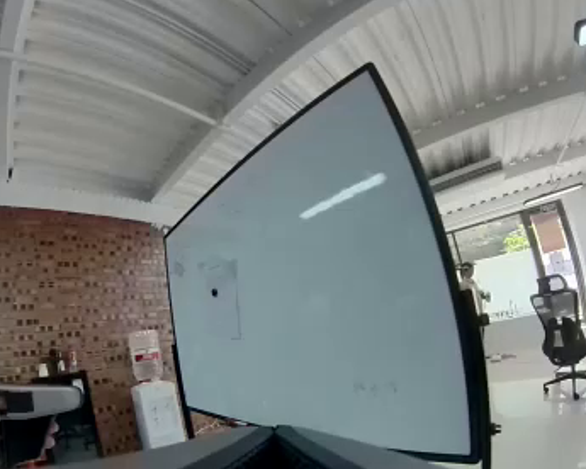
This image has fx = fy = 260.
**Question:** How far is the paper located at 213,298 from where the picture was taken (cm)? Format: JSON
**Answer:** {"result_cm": 92.4}

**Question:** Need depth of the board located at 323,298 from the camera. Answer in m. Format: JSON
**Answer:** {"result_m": 0.601}

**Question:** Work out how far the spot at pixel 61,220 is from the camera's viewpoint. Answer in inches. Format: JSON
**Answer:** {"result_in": 75.6}

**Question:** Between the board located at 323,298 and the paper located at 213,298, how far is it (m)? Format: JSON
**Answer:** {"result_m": 0.505}

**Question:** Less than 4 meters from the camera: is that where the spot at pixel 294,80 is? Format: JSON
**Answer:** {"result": true}

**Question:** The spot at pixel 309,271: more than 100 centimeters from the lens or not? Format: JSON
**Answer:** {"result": false}

